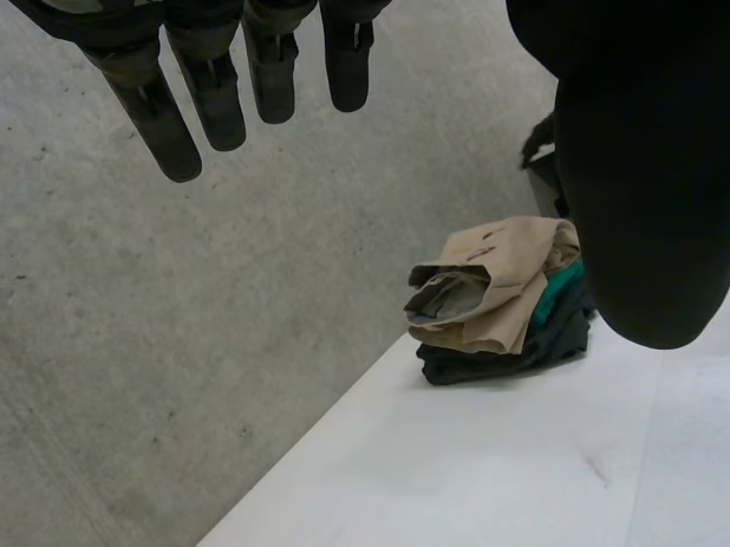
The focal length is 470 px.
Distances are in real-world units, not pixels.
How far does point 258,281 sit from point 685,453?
64.2 cm

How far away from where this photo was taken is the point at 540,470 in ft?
1.385

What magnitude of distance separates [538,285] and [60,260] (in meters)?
0.618

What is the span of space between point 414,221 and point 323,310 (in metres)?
0.390

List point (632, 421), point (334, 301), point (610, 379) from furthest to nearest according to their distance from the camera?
1. point (334, 301)
2. point (610, 379)
3. point (632, 421)

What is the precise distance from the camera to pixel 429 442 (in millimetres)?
562

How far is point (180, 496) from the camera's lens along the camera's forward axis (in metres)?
0.636

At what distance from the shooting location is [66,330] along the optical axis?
597mm

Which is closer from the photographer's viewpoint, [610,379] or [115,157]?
[610,379]

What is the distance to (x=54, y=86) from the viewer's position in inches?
26.16

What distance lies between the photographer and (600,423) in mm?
439

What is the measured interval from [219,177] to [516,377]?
1.916 ft

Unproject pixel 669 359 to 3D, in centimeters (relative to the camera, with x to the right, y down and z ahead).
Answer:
(31.2, 8.9, 47.2)

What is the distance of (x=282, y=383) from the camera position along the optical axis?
2.599ft

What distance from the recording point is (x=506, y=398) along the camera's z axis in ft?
1.845

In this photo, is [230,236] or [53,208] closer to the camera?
[53,208]

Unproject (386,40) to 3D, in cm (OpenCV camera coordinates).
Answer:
(6.1, -64.6, 128.5)

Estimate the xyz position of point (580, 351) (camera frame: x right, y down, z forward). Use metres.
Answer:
(0.267, 0.097, 0.572)

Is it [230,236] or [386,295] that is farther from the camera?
[386,295]

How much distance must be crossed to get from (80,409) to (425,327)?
18.08 inches

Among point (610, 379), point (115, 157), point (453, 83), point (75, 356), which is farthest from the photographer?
point (453, 83)

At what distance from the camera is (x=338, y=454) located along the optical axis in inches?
25.81

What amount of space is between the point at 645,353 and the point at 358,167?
73.1cm
